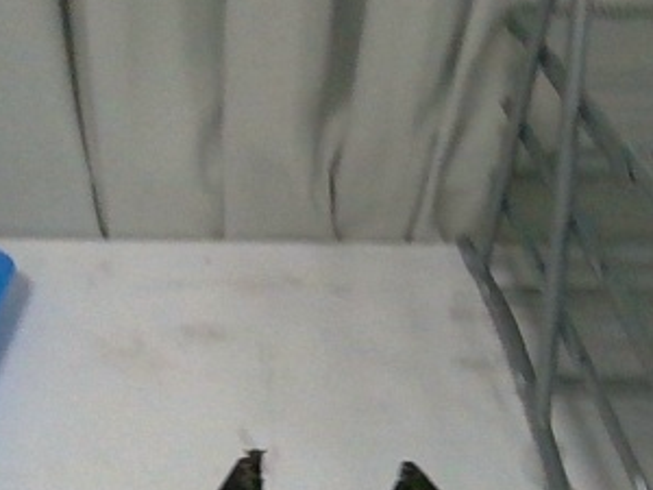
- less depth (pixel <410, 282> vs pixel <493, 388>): Pixel <493, 388>.
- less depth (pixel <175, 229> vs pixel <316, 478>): Pixel <316, 478>.
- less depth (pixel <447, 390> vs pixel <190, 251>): Pixel <447, 390>.
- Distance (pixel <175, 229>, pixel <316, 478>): 27.7cm.
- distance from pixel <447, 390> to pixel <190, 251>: 24.3cm.
